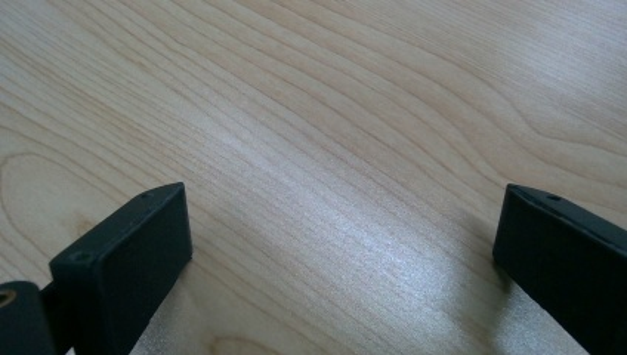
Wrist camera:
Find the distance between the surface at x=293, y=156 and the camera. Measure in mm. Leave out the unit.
114
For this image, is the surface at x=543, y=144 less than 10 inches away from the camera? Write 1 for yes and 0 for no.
1
